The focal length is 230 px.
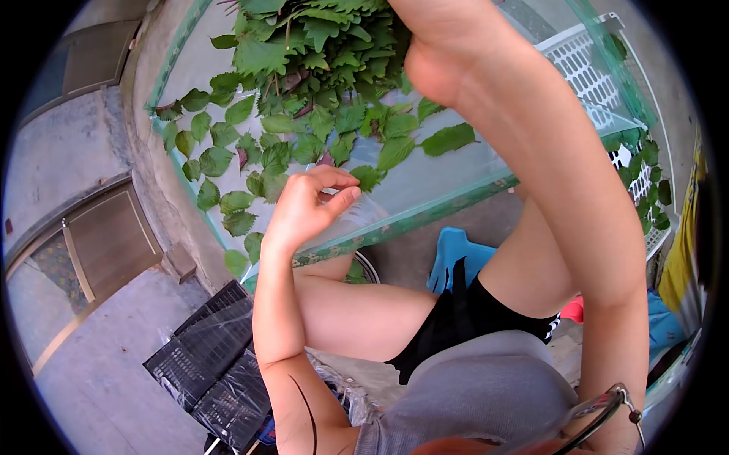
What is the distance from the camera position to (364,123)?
0.368m

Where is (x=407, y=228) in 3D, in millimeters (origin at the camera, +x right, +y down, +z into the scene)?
(53, -4, 259)

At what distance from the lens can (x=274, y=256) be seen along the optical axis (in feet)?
0.877

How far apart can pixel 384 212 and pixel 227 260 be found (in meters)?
0.395

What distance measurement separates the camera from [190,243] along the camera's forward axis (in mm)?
1514

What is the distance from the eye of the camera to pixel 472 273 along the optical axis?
0.533 m

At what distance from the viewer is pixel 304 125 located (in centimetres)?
44.1

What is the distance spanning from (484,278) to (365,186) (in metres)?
0.290

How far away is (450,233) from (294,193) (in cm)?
59.2

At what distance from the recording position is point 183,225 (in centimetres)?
143.5

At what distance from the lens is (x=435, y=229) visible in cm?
76.0

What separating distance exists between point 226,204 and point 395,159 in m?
0.374

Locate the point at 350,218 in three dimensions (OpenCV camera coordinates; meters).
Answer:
(-0.012, -0.018, 0.302)

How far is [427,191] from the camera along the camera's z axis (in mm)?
239

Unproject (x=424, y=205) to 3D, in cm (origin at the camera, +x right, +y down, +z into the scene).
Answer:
(6.6, -2.7, 23.2)

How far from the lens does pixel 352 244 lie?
304 millimetres

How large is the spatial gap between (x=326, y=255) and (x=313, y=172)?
0.122 m

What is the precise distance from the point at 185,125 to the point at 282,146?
0.266m
